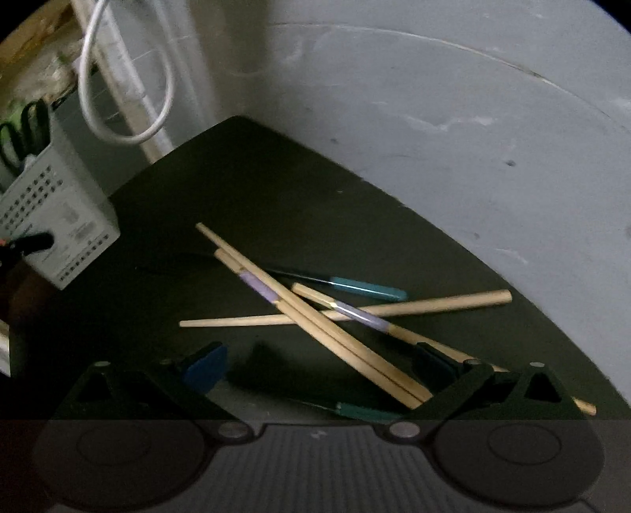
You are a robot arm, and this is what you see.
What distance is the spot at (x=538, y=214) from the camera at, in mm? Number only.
137
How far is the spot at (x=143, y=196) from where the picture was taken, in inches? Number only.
11.7
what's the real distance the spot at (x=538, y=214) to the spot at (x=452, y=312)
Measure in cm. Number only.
8.9
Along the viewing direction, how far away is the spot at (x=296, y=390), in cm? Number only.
17.0
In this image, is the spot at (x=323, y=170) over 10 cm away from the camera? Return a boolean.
True
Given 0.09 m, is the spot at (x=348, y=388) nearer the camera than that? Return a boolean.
False
